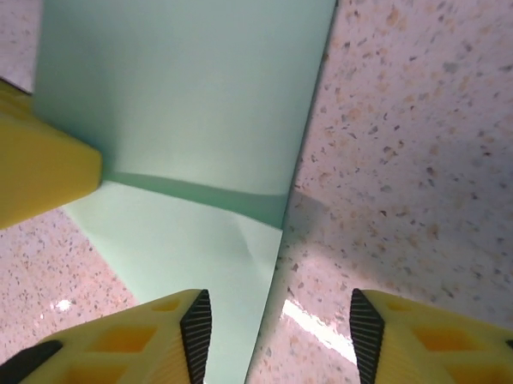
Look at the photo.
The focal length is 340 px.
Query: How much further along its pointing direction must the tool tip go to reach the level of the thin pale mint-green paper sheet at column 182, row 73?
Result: Approx. 6.3 cm.
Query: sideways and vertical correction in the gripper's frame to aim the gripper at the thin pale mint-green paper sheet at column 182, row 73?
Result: 3.7 cm to the left, then 5.3 cm up.
